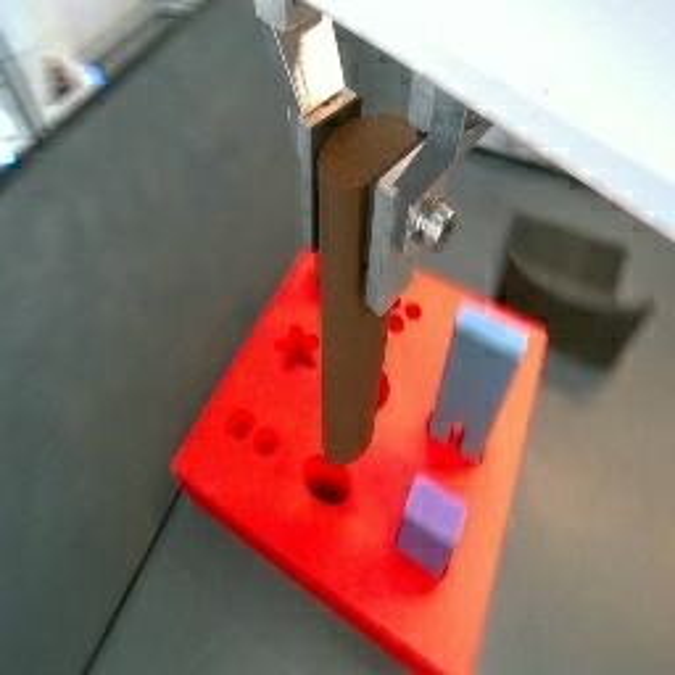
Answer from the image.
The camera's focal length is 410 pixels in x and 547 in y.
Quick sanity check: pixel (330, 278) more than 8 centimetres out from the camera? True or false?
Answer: True.
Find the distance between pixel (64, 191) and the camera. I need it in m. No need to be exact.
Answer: About 0.32 metres.
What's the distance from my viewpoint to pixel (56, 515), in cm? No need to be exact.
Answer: About 29 centimetres.
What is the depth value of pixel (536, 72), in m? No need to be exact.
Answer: About 0.07 metres.
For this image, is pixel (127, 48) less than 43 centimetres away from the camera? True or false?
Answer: False.
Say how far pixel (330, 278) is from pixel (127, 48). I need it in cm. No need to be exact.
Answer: About 90 centimetres.
